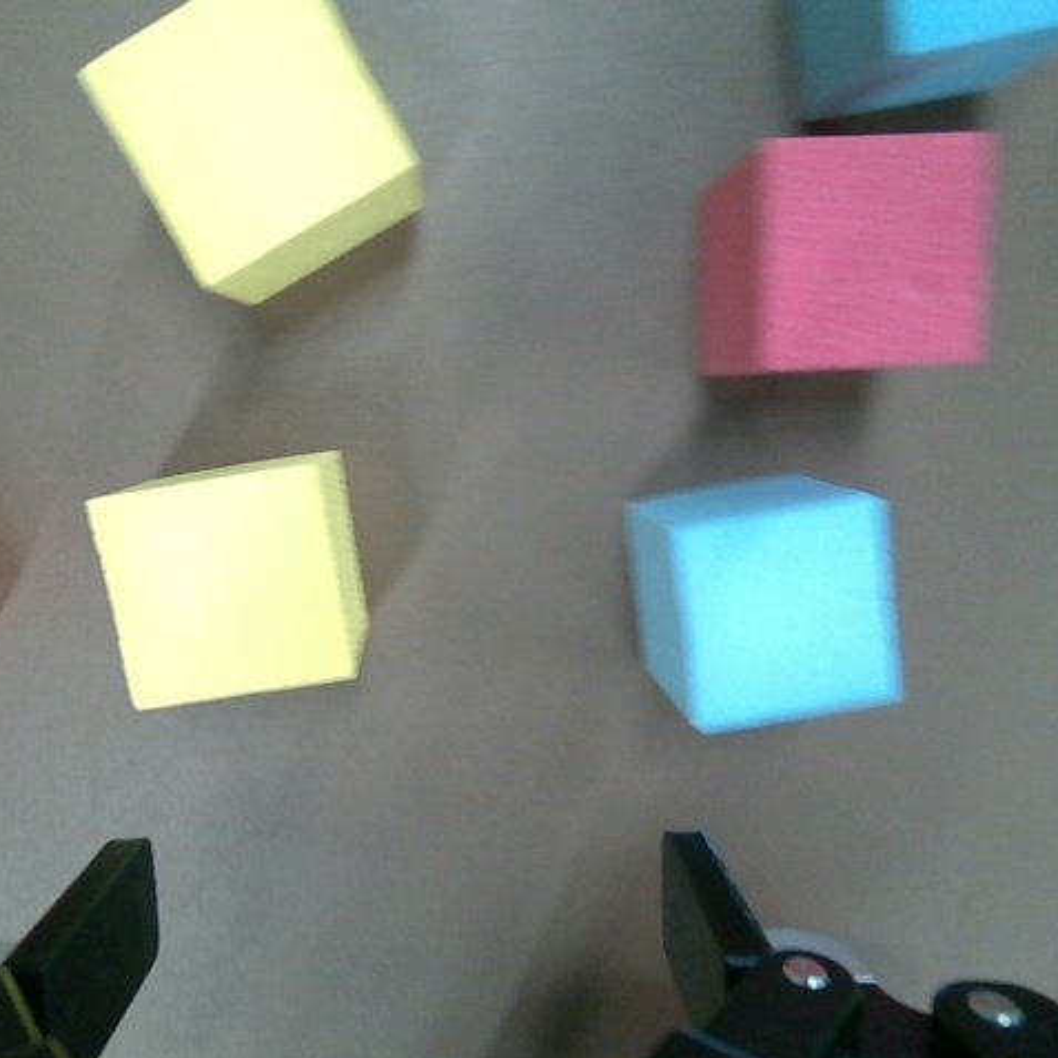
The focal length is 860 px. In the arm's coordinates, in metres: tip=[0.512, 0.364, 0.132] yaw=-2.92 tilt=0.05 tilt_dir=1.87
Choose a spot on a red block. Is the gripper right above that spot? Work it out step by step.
Red block: at (852, 251)
Spot straight below the gripper: (429, 641)
Error right in the picture ≈ 0.116 m
Error up in the picture ≈ 0.122 m
Picture right, in the arm's axes = (cos(yaw), sin(yaw)) = (cos(-2.92), sin(-2.92)) = (-0.976, -0.220)
Picture up, in the arm's axes = (-sin(yaw), cos(yaw)) = (0.220, -0.976)
Move = error right · picture right + error up · picture up = 0.116 · (-0.976, -0.220) + 0.122 · (0.220, -0.976) = (-0.086, -0.145) m
Target = tip + move = (0.512, 0.364) + (-0.086, -0.145) = (0.426, 0.219) m
Distance to move = √((-0.086)² + (-0.145)²) = 0.169 m
Lined up (within 0.02 m)? 0.169 ≥ 0.02, so no
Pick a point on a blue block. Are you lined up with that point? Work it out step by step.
Blue block: at (768, 599)
Spot straight below the gripper: (429, 641)
Error right in the picture ≈ 0.097 m
Error up in the picture ≈ 0.027 m
Picture right, in the arm's axes = (cos(yaw), sin(yaw)) = (cos(-2.92), sin(-2.92)) = (-0.976, -0.220)
Picture up, in the arm's axes = (-sin(yaw), cos(yaw)) = (0.220, -0.976)
Move = error right · picture right + error up · picture up = 0.097 · (-0.976, -0.220) + 0.027 · (0.220, -0.976) = (-0.089, -0.048) m
Target = tip + move = (0.512, 0.364) + (-0.089, -0.048) = (0.423, 0.316) m
Distance to move = √((-0.089)² + (-0.048)²) = 0.101 m
Lined up (within 0.02 m)? 0.101 ≥ 0.02, so no
